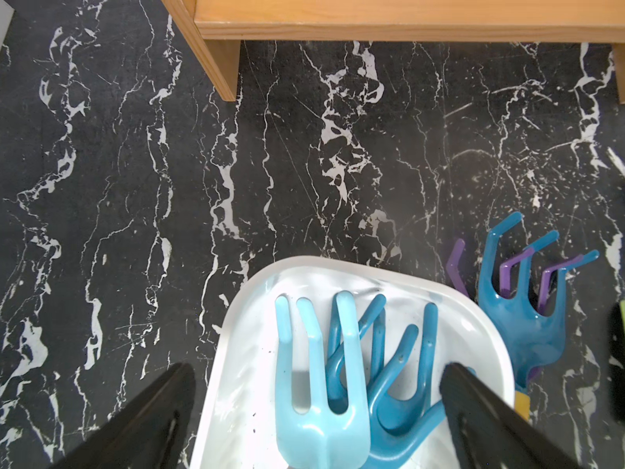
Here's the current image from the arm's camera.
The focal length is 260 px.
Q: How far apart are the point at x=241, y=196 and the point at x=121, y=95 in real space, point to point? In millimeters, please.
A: 146 millimeters.
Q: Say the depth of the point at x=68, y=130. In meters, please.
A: 0.241 meters.
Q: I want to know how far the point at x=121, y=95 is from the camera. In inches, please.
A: 9.5 inches.
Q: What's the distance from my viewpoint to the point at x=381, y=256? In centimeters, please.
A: 21.0 centimeters.
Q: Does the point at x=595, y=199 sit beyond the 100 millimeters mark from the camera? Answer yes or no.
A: Yes.
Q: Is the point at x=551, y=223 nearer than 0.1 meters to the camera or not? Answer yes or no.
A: No.
